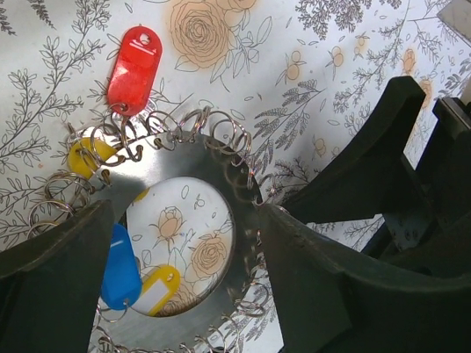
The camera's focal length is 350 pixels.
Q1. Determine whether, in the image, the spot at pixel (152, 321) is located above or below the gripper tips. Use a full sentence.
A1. The spot at pixel (152, 321) appears below the gripper tips in the image.

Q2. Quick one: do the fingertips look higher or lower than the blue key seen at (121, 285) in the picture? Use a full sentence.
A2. In the picture, the fingertips appear higher than the blue key seen at (121, 285).

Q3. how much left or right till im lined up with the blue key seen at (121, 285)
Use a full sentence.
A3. For the fingers to line up with the blue key seen at (121, 285), the hand should shift 3.4 cm to the left.

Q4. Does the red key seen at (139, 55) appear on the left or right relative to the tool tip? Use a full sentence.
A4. To reach the red key seen at (139, 55), the hand has to go left.

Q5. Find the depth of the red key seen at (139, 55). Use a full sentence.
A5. The distance between the lens and the red key seen at (139, 55) is 18.2 cm.

